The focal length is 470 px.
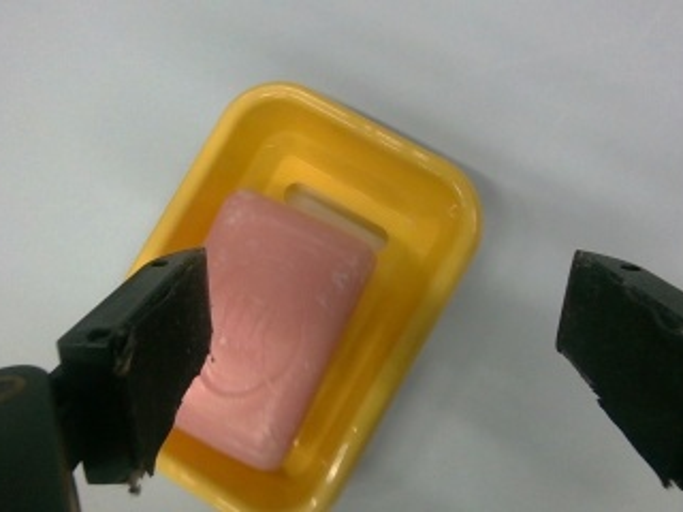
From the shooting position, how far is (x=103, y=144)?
0.192 metres

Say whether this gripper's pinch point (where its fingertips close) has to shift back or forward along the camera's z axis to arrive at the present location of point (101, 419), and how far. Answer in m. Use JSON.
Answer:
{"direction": "back", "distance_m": 0.049}

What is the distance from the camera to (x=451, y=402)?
175 millimetres

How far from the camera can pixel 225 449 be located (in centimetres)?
14.0

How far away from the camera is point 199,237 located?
162 millimetres

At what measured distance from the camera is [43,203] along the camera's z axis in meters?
0.190

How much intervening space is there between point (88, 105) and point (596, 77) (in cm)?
20.8

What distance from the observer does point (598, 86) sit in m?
0.183

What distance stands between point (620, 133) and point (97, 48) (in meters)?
0.218

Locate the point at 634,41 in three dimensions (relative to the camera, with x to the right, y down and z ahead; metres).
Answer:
(0.117, -0.086, 0.184)

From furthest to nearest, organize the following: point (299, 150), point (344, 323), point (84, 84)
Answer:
point (84, 84) → point (299, 150) → point (344, 323)

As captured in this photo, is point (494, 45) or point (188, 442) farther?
point (494, 45)

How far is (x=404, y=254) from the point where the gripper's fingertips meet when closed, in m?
0.060

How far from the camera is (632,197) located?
0.179 meters

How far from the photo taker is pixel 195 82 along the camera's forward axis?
0.630ft

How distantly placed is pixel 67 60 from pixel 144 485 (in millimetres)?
178

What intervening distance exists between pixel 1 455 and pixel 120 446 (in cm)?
1.7

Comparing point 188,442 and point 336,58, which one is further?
point 336,58

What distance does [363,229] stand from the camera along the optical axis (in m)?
0.173

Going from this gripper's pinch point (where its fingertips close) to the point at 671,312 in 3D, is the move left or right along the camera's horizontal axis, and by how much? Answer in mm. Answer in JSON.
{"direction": "right", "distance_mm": 42}

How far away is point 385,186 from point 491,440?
0.336ft

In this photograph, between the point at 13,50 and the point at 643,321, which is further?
the point at 13,50

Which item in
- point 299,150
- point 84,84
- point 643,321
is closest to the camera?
point 643,321

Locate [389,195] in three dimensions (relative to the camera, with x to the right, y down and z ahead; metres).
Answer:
(0.017, -0.022, 0.168)

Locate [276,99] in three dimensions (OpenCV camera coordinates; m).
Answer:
(-0.021, -0.052, 0.152)

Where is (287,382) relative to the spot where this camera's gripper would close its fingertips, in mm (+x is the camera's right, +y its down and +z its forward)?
(-24, 31, 26)

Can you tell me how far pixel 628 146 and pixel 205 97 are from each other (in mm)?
170
